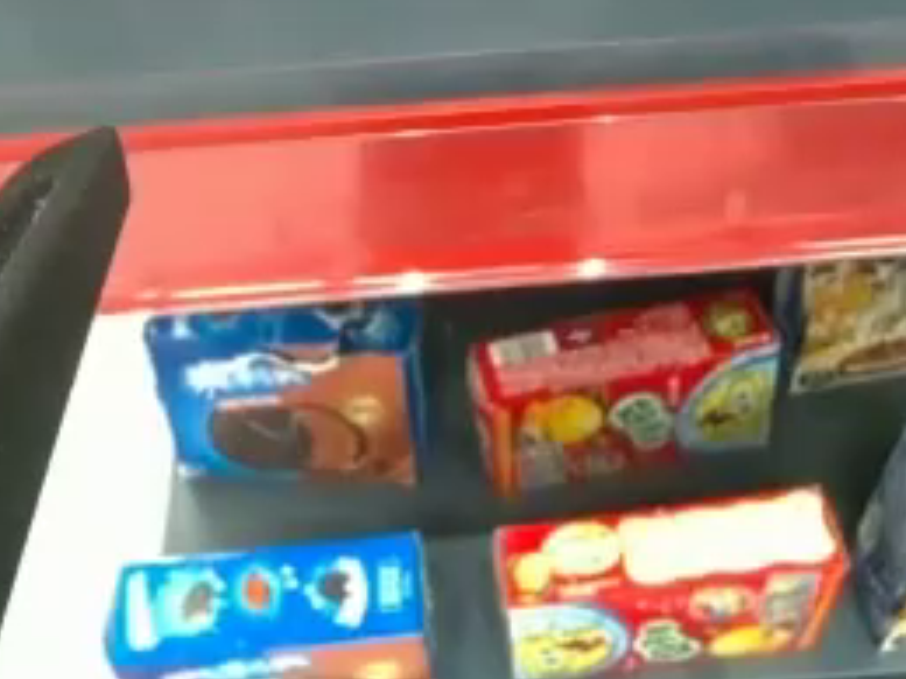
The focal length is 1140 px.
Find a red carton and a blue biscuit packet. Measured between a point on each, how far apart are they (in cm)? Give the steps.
Red carton: at (694, 582), depth ≈ 53.1 cm
Blue biscuit packet: at (264, 638), depth ≈ 52.0 cm
Offset across the image ≈ 20.1 cm
Depth offset = 53.1 - 52.0 = 1.1 cm
Straight-line distance = √(offset across the image² + depth offset²) = √(20.1² + 1.1²) = 20.1 cm
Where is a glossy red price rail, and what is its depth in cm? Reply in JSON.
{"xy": [543, 190], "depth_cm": 25.5}
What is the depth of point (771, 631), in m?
0.565
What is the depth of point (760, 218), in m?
0.262
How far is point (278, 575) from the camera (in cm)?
53.6
